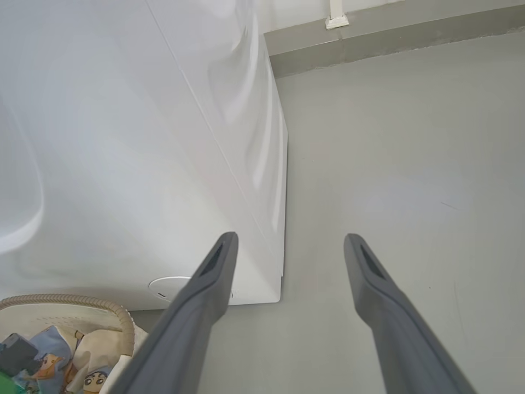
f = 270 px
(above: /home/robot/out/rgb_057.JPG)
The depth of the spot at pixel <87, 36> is 110 mm.
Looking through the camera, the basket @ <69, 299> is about 324 mm away.
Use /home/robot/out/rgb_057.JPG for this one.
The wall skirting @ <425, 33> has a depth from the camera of 583 mm.
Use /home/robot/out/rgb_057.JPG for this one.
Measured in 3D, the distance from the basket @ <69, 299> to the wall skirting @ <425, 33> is 826 mm.
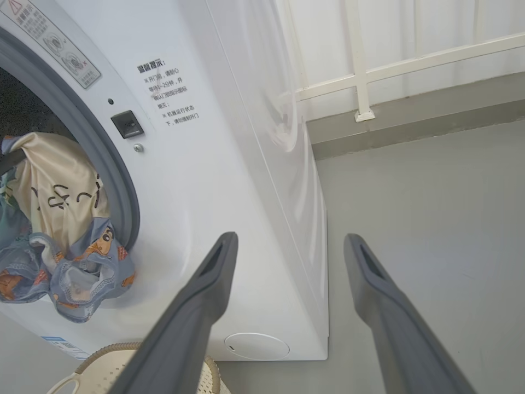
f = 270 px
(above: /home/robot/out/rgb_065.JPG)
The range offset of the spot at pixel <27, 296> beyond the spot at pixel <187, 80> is 134 mm.
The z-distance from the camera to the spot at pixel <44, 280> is 296 mm.
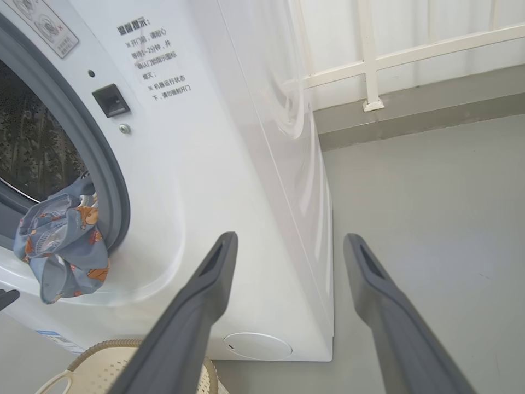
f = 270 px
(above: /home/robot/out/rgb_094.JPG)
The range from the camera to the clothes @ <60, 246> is 273 mm.
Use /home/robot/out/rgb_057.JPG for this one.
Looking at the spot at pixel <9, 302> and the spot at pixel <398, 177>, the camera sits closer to the spot at pixel <9, 302>.
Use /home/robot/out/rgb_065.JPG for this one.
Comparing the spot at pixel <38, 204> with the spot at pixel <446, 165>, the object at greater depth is the spot at pixel <446, 165>.
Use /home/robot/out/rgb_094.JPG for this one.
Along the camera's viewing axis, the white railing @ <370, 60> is 680 mm out.
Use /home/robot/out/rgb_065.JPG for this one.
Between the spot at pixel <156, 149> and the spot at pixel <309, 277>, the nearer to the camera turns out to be the spot at pixel <156, 149>.
